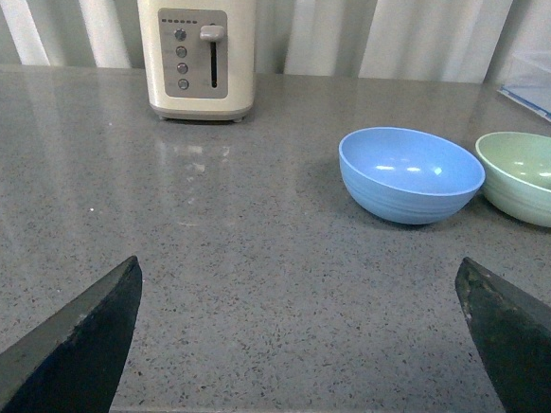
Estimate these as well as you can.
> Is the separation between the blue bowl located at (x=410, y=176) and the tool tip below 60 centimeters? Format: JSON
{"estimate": true}
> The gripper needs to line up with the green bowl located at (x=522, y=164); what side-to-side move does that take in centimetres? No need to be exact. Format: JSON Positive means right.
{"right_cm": 29}
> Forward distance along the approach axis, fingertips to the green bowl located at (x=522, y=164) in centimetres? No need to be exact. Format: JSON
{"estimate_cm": 31}
